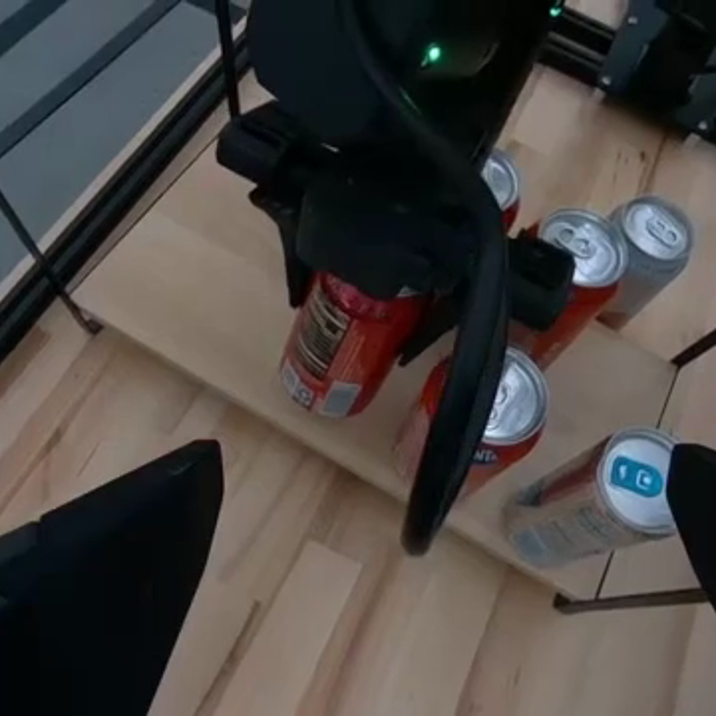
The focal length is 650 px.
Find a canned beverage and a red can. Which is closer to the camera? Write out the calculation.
Canned beverage: at (353, 327), depth: about 33.7 cm
Red can: at (573, 229), depth: about 37.5 cm
Comparison: 33.7 < 37.5
Answer: canned beverage
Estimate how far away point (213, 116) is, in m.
0.566
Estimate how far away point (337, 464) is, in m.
0.462
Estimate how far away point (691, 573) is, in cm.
47.3
